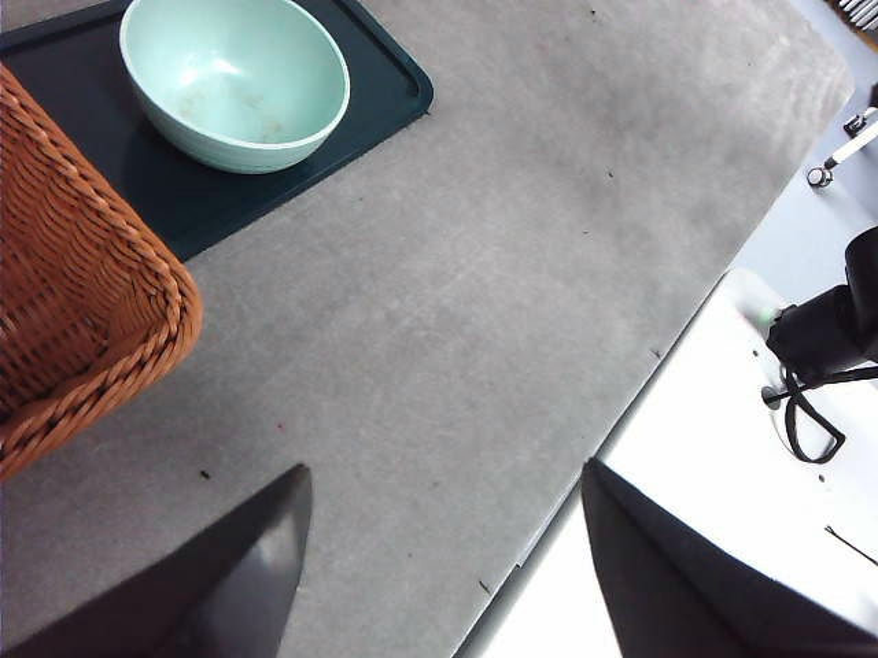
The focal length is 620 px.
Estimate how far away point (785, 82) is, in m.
0.723
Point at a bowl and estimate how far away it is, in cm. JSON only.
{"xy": [235, 81], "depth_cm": 39.8}
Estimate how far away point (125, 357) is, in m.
0.254
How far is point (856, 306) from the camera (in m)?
0.445
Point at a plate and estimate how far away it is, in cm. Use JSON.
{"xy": [386, 76], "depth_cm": 46.3}
